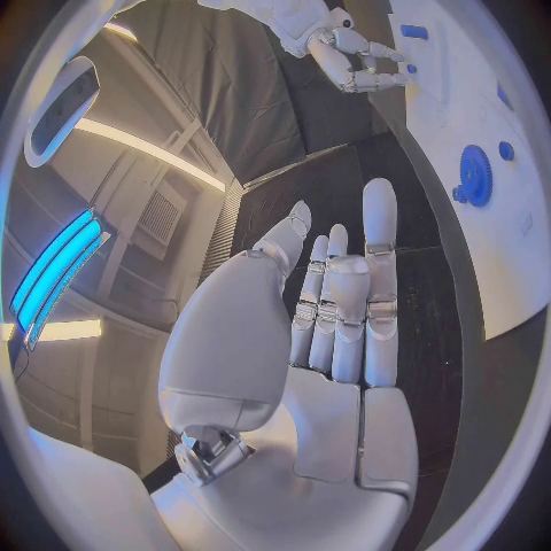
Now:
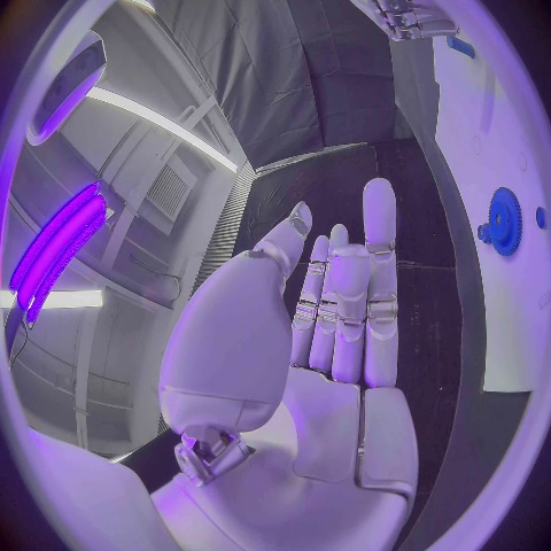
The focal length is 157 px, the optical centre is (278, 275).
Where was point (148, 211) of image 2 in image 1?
[141, 238]
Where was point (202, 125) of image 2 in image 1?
[188, 149]
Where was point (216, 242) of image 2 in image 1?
[210, 261]
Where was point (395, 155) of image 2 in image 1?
[375, 151]
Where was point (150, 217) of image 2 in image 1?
[144, 244]
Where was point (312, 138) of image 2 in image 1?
[295, 148]
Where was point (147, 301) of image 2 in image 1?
[146, 328]
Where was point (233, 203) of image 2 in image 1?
[224, 221]
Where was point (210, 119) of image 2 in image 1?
[195, 143]
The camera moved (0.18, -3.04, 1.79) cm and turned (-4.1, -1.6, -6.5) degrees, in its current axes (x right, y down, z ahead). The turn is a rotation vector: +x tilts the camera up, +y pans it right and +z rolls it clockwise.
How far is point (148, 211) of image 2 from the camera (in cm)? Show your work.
In image 1: (141, 238)
Lens distortion: too large to triangulate
Depth: about 150.0 cm
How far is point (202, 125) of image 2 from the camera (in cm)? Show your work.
In image 1: (188, 149)
Lens distortion: too large to triangulate
Depth: about 181.7 cm
